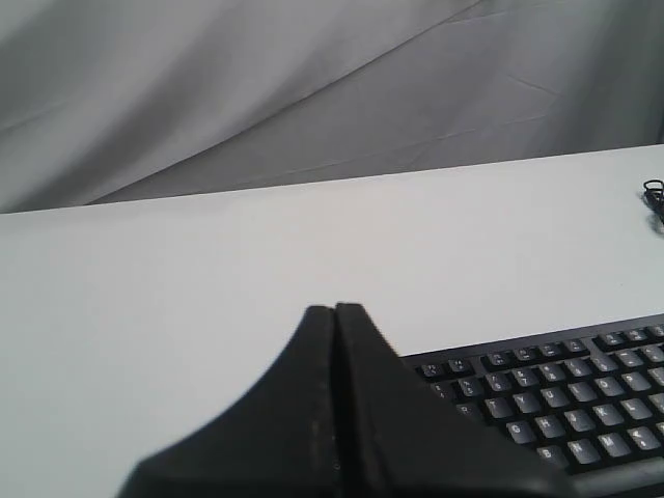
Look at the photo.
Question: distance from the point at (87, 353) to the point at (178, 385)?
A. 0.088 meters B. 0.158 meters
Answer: A.

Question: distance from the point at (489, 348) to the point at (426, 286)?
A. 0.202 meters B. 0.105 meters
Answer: B.

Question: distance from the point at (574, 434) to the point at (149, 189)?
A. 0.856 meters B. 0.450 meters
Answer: A.

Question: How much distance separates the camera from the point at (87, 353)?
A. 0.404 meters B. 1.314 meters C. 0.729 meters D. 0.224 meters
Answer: A.

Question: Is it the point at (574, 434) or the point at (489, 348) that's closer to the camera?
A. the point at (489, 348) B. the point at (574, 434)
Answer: B.

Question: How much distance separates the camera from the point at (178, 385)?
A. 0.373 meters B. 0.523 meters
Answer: A.

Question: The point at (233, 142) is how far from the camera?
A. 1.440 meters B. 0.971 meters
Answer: B.

